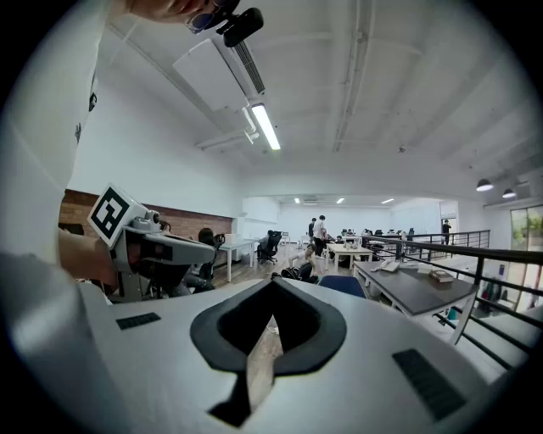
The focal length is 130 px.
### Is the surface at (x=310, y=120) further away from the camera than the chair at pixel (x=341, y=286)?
Yes.

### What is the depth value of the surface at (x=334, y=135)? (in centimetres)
About 262.2 centimetres.

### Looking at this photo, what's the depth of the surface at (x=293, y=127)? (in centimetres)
Estimated at 257.8 centimetres.

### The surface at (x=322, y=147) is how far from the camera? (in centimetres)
Close to 323.9 centimetres.

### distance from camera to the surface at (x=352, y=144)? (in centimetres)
Looks like 298.7 centimetres.

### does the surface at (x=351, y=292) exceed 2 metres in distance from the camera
No.

